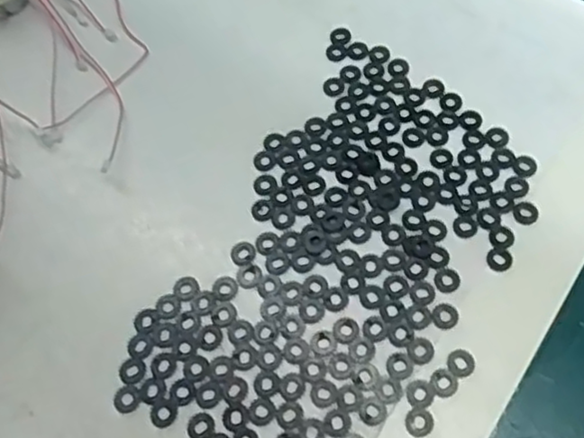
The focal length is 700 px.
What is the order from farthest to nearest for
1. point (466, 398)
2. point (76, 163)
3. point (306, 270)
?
point (76, 163) → point (306, 270) → point (466, 398)

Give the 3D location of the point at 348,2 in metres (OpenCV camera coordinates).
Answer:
(0.030, -0.113, 0.353)

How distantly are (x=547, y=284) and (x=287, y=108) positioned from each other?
14.1 cm

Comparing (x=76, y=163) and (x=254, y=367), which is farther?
(x=76, y=163)

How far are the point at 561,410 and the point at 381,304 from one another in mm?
79

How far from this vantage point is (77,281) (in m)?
0.308

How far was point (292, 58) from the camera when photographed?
341 millimetres

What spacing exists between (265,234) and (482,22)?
0.511ft

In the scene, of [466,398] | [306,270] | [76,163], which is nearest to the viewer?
[466,398]

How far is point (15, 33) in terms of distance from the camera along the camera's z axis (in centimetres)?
36.7

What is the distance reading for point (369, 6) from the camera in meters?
0.350

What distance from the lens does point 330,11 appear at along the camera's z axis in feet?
1.154

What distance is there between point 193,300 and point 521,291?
0.136m

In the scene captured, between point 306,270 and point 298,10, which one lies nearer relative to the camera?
point 306,270

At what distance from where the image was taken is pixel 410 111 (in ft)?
1.070

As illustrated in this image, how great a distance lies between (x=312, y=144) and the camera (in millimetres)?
323

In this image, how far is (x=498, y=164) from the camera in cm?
30.9

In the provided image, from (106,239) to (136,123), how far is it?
2.35 inches

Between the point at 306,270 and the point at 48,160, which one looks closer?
the point at 306,270

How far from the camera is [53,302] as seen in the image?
12.02 inches

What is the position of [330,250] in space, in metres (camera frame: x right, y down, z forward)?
(0.017, 0.012, 0.300)

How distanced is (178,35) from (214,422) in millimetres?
192

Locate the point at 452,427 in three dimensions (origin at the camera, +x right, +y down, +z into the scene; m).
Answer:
(0.061, 0.078, 0.267)
